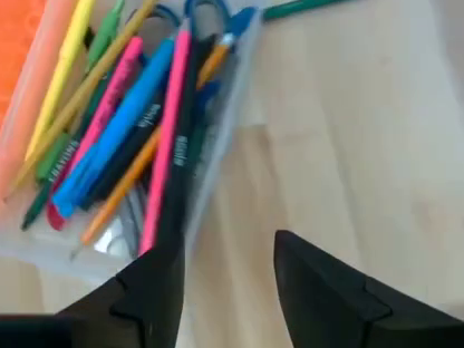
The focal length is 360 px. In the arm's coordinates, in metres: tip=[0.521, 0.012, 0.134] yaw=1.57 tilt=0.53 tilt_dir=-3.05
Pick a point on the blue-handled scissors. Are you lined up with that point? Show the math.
Blue-handled scissors: at (202, 6)
Spot straight below the gripper: (227, 251)
Offset right in the image ~ -0.014 m
Offset up in the image ~ 0.172 m
Image right, in the arm's axes = (cos(yaw), sin(yaw)) = (cos(1.57), sin(1.57)) = (0.001, 1.000)
Image up, in the arm's axes = (-sin(yaw), cos(yaw)) = (-1.000, 0.001)
Move = offset right * image right + offset up * image up = -0.014 * (0.001, 1.000) + 0.172 * (-1.000, 0.001) = (-0.172, -0.014) m
Goal = tip + move = (0.521, 0.012) + (-0.172, -0.014) = (0.349, -0.002) m
Length of the move = sqrt((-0.172)**2 + (-0.014)**2) = 0.173 m
Lined up (within 0.02 m)? 0.173 >= 0.02, so no
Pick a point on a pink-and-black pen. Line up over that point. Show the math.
Pink-and-black pen: at (153, 218)
Spot straight below the gripper: (227, 251)
Offset right in the image ~ -0.047 m
Offset up in the image ~ 0.021 m
Image right, in the arm's axes = (cos(yaw), sin(yaw)) = (cos(1.57), sin(1.57)) = (0.001, 1.000)
Image up, in the arm's axes = (-sin(yaw), cos(yaw)) = (-1.000, 0.001)
Move = offset right * image right + offset up * image up = -0.047 * (0.001, 1.000) + 0.021 * (-1.000, 0.001) = (-0.021, -0.047) m
Goal = tip + move = (0.521, 0.012) + (-0.021, -0.047) = (0.500, -0.035) m
Length of the move = sqrt((-0.021)**2 + (-0.047)**2) = 0.051 m
Lined up before the move (within 0.02 m)? 0.051 >= 0.02, so no
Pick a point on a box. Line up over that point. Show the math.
Box: at (8, 221)
Spot straight below the gripper: (227, 251)
Offset right in the image ~ -0.151 m
Offset up in the image ~ 0.021 m
Image right, in the arm's axes = (cos(yaw), sin(yaw)) = (cos(1.57), sin(1.57)) = (0.001, 1.000)
Image up, in the arm's axes = (-sin(yaw), cos(yaw)) = (-1.000, 0.001)
Move = offset right * image right + offset up * image up = -0.151 * (0.001, 1.000) + 0.021 * (-1.000, 0.001) = (-0.021, -0.151) m
Goal = tip + move = (0.521, 0.012) + (-0.021, -0.151) = (0.500, -0.139) m
Length of the move = sqrt((-0.021)**2 + (-0.151)**2) = 0.152 m
Lined up before the move (within 0.02 m)? 0.152 >= 0.02, so no
